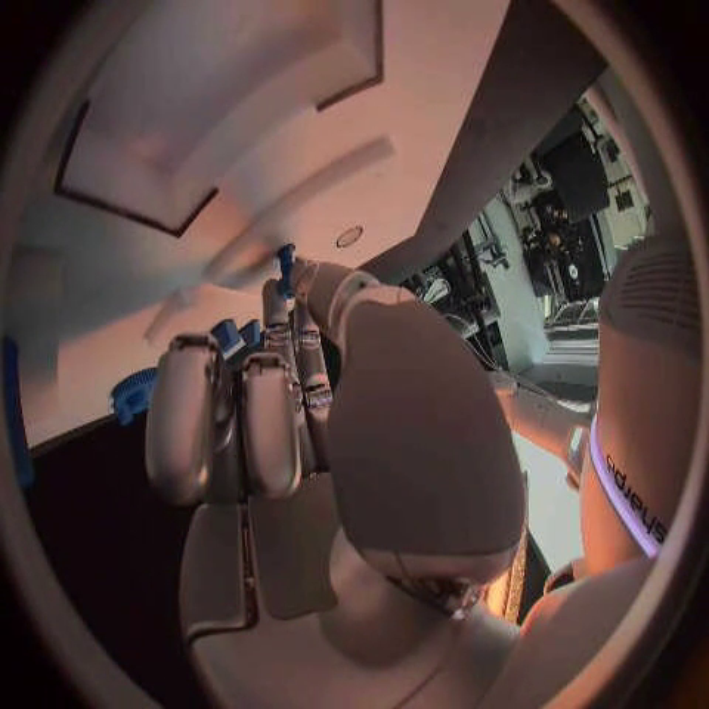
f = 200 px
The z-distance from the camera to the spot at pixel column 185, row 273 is 7.9 cm.
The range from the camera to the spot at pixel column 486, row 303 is 53.1 cm.
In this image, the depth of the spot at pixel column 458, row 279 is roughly 53.9 cm.
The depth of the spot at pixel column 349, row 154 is 7.4 cm.
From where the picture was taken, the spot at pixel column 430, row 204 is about 17.2 cm away.
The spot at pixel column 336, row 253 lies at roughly 15.9 cm from the camera.
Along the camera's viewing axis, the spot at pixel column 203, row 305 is 11.1 cm out.
